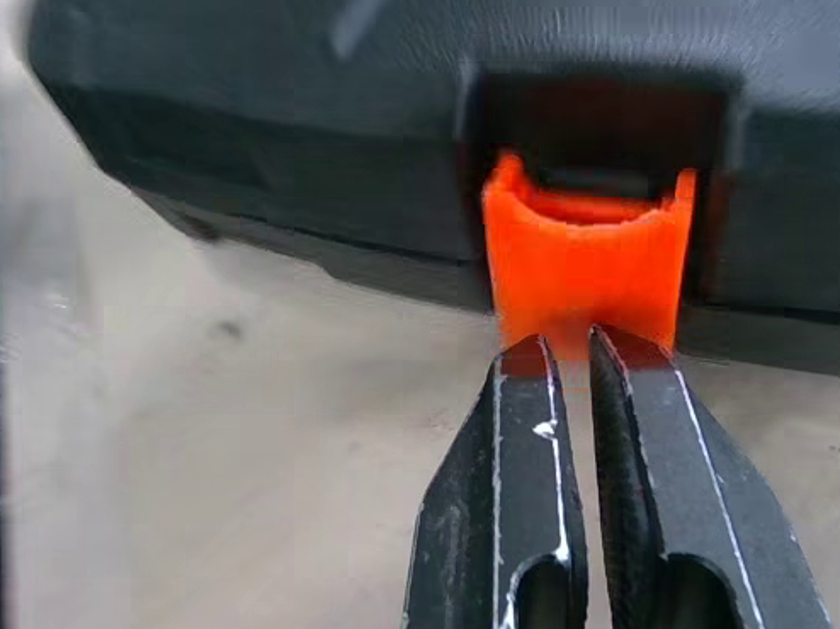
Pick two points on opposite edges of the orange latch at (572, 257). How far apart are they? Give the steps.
Actual span ≈ 2.6 cm
Opposite edges: (488, 250), (683, 268)
Span in pixels = √((683 - 488)² + (268 - 250)²) = 196 px
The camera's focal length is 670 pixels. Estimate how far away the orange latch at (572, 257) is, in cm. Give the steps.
Distance = focal length · actual span / span in pixels = 670 · 2.6 / 196 = 8.9 cm
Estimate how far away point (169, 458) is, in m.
0.134
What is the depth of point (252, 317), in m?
0.146
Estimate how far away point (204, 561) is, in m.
0.122
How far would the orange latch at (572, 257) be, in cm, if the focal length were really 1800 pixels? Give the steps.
Distance = focal length · actual span / span in pixels = 1800 · 2.6 / 196 = 23.9 cm
